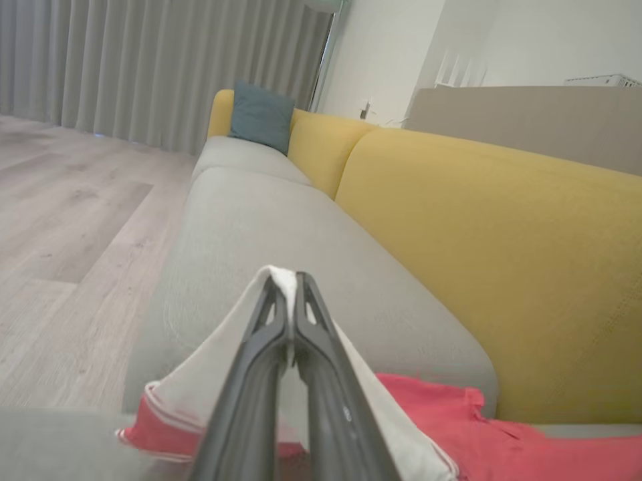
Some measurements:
Operator: what's the gap in depth from pixel (472, 294) to the teal cushion at (261, 116)
(Unit: cm) Tell me briefly.
Robot: Depth difference is 172.9 cm.
Operator: farther from camera: pixel (549, 162) or pixel (437, 174)? Tell me briefly.
Robot: Pixel (437, 174), by depth.
Operator: What's the depth to the yellow backrest at (516, 234), in cm? Tell me briefly.
Robot: The depth is 63.4 cm.
